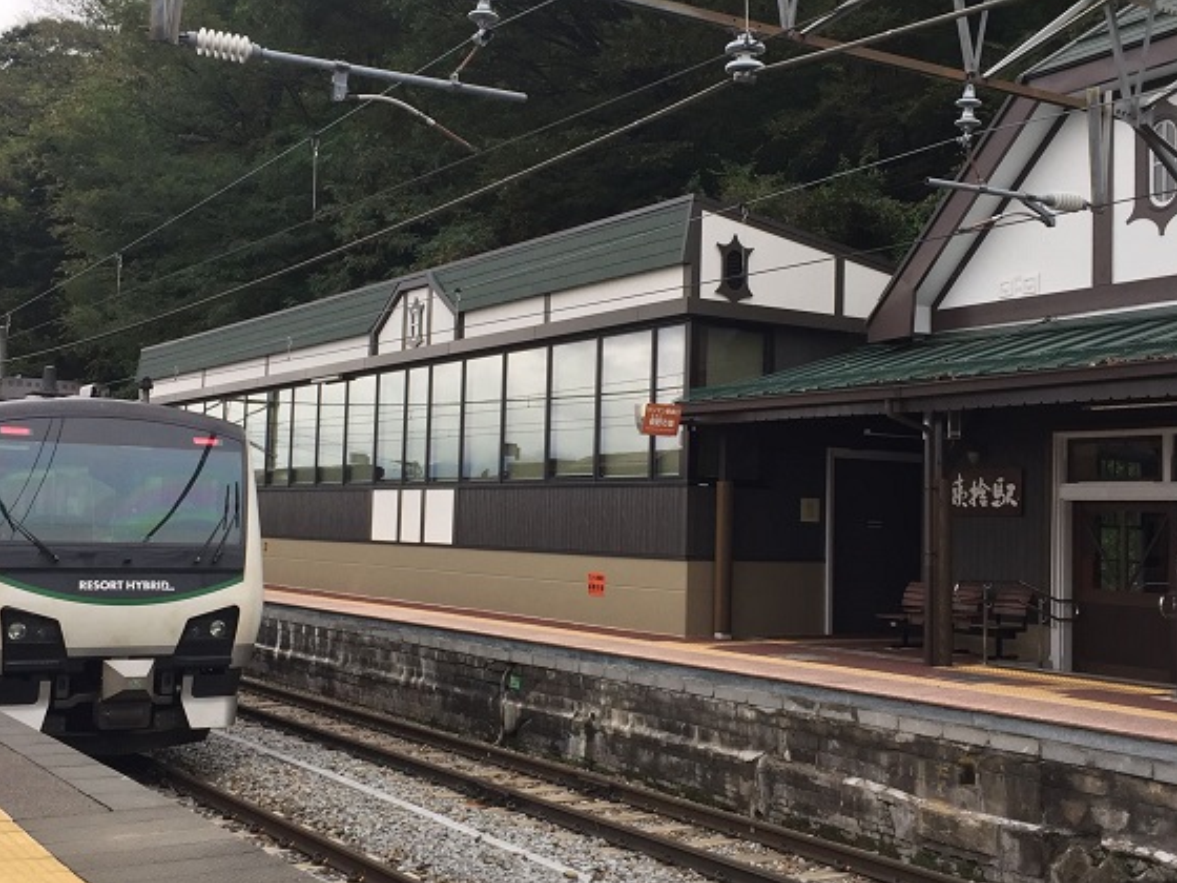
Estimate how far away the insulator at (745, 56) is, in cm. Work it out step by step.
Opposite edges: (745, 31), (745, 83)
True size ≈ 35.9 cm
Size in pixels = 83 - 31 = 52 px
Focal length ≈ 1490 px
Depth = focal length · true size / size in pixels = 1490 · 35.9 / 52 = 1028.7 cm
